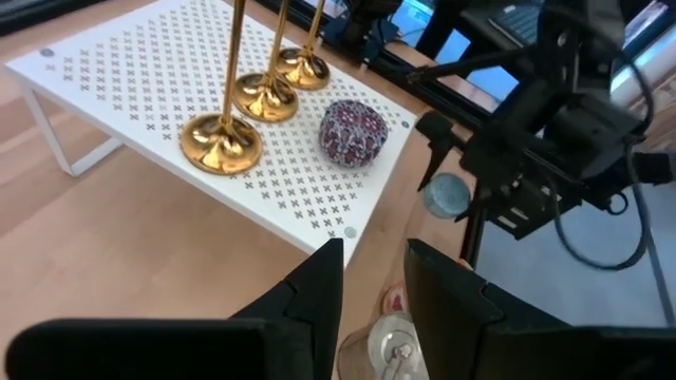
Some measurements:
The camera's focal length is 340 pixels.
gripper-frame vertical shift to the pink mottled disc @ (x=353, y=128) (cm; use signs: + is down) = -0.5
the candle stick holder @ (x=222, y=141) horizontal offset from tool tip (cm; count right as positive) = -11.0
fingers to the pink mottled disc @ (x=353, y=128) forward along the gripper's pointing direction (cm) = 21.2
remaining stroke from fingertips to the candle stick holder @ (x=222, y=141) (cm) = 18.4
